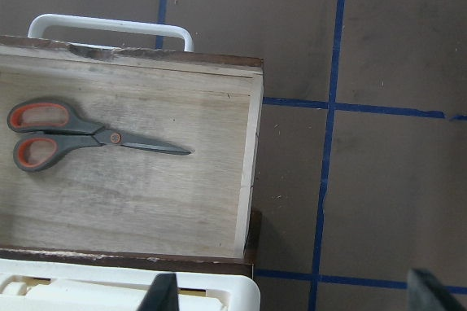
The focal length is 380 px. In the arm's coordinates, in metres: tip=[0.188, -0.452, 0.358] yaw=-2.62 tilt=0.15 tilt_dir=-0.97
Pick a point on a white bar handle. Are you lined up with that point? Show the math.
White bar handle: pixel (45, 20)
Going straight down, the gripper lands at: (276, 196)
Offset right in the picture ≈ -0.234 m
Offset up in the picture ≈ 0.198 m
Picture right, in the arm's axes = (cos(yaw), sin(yaw)) = (cos(-2.62), sin(-2.62)) = (-0.867, -0.498)
Picture up, in the arm's axes = (-sin(yaw), cos(yaw)) = (0.498, -0.867)
Move = offset right · picture right + offset up · picture up = -0.234 · (-0.867, -0.498) + 0.198 · (0.498, -0.867) = (0.301, -0.055) m
New position = tip + move = (0.188, -0.452) + (0.301, -0.055) = (0.489, -0.507) m
Length of the move = √(0.301² + (-0.055)²) = 0.306 m
Lined up (within 0.02 m)? 0.306 ≥ 0.02, so no
